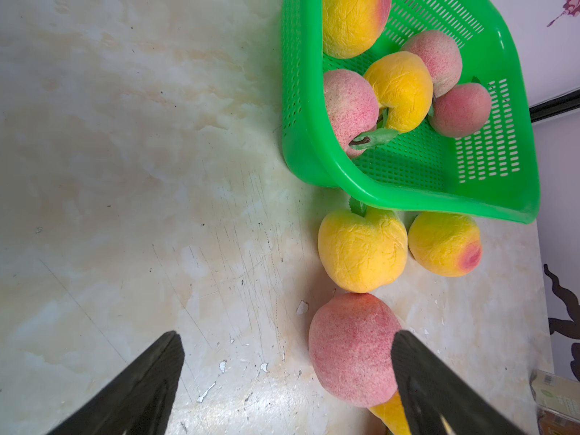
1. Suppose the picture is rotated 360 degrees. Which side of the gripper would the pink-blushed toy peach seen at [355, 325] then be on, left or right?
right
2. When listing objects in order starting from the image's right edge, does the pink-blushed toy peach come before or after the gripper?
before
